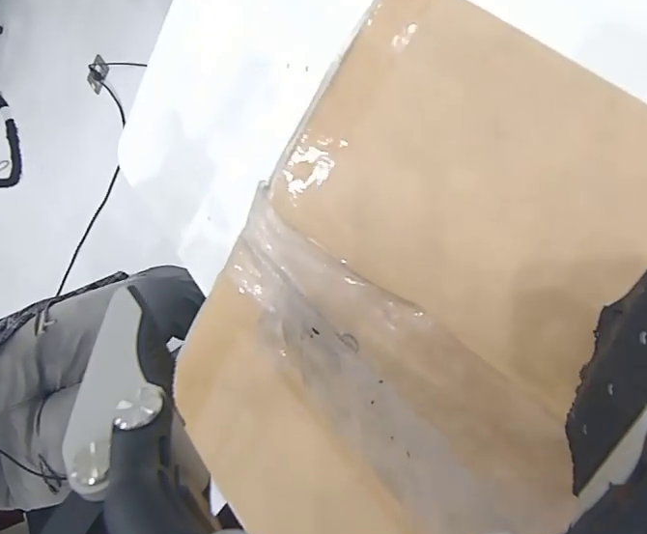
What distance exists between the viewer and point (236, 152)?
0.455 m

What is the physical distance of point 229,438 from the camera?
225mm

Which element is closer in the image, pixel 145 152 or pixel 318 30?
pixel 318 30

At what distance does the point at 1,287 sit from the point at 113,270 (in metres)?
0.972

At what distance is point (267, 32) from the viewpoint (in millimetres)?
421

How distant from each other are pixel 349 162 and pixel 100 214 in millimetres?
1826

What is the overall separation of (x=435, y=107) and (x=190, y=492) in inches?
4.84

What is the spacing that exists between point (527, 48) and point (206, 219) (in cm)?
40.6

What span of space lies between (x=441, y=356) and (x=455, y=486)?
43 millimetres

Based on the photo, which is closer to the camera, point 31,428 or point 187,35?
point 187,35

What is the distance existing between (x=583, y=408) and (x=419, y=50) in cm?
11.8

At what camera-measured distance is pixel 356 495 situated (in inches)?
6.86

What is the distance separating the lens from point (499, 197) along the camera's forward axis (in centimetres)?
13.1

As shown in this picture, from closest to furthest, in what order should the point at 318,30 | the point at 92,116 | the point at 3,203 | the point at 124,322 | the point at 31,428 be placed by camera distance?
1. the point at 124,322
2. the point at 318,30
3. the point at 31,428
4. the point at 92,116
5. the point at 3,203

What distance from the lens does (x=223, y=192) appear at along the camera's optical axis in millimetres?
469

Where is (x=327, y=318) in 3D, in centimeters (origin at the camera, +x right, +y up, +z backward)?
(0.1, -1.9, -17.2)

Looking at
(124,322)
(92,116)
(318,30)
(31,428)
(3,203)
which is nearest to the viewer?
(124,322)

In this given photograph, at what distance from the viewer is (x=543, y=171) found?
0.123 m

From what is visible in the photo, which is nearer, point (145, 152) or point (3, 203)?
point (145, 152)

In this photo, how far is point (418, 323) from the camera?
149mm

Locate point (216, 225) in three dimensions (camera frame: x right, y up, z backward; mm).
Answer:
(-108, 41, -478)

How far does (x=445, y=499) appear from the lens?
14.7 cm

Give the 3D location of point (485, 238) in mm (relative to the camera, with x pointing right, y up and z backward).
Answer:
(48, 9, -135)
